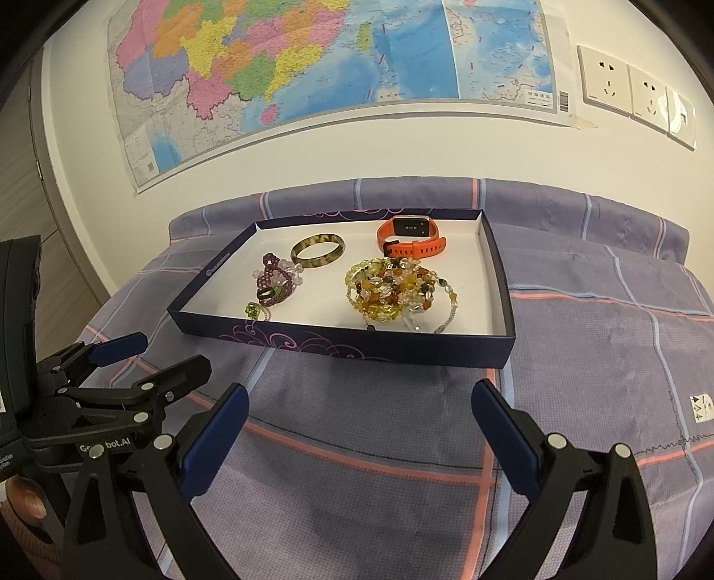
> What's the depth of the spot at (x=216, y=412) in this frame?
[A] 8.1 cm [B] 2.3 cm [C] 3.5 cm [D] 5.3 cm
[A]
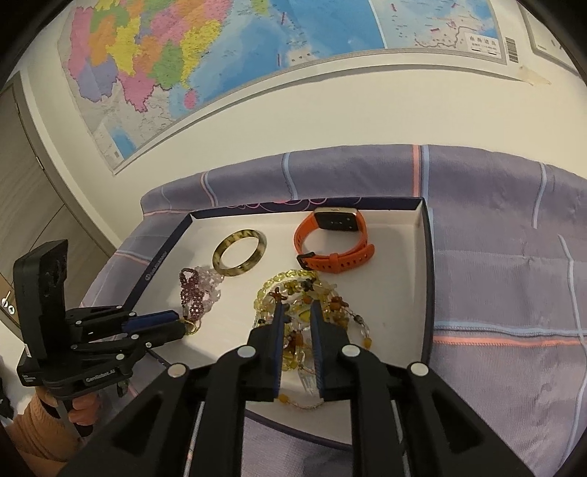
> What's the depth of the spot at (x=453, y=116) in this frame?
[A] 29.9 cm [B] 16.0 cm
[B]
